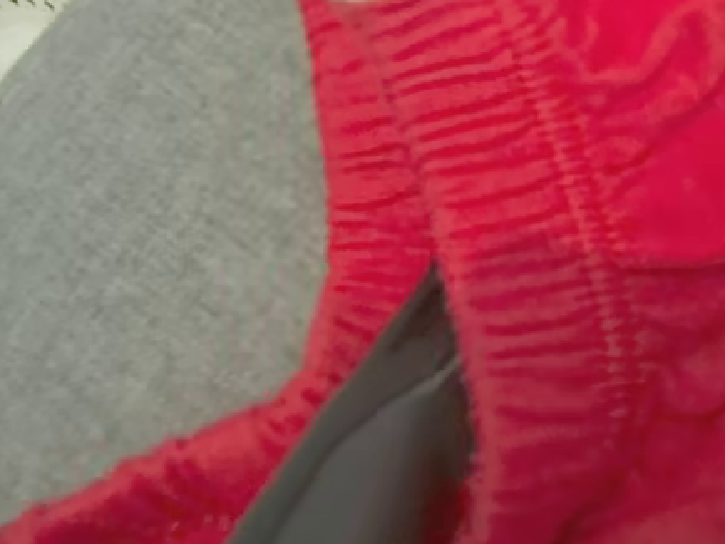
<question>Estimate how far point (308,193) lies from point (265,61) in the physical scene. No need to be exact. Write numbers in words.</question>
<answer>two centimetres</answer>
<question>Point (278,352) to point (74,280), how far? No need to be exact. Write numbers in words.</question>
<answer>three centimetres</answer>
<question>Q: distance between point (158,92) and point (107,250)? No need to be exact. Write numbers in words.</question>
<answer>two centimetres</answer>
